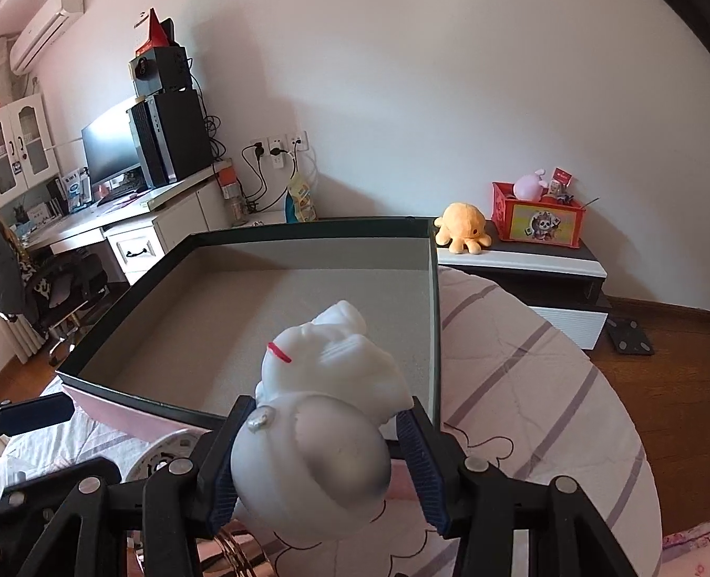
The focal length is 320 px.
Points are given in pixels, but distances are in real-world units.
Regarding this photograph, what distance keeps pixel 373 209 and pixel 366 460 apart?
1283mm

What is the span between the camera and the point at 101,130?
1085 mm

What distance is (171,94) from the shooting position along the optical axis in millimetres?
910

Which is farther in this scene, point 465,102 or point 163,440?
point 465,102

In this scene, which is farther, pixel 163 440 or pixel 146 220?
pixel 146 220

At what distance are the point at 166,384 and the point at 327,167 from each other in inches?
45.94

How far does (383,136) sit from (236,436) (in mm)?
1233

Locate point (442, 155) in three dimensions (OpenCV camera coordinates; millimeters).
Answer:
(335, -507, 1128)

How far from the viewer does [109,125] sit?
3.519ft

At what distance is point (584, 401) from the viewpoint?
0.559 feet

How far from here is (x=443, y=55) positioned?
918mm

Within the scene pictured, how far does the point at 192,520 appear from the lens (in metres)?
0.052

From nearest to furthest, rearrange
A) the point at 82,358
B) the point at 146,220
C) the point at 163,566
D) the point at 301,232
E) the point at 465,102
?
1. the point at 163,566
2. the point at 82,358
3. the point at 301,232
4. the point at 146,220
5. the point at 465,102

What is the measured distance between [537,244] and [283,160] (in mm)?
1021

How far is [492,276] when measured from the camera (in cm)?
97.7

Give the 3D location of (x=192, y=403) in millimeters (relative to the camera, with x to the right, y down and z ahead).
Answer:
(-118, 82, 204)

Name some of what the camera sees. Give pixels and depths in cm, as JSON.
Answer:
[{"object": "copper-coloured cup", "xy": [237, 552], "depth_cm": 9.4}]

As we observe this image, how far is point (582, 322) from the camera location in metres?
0.943
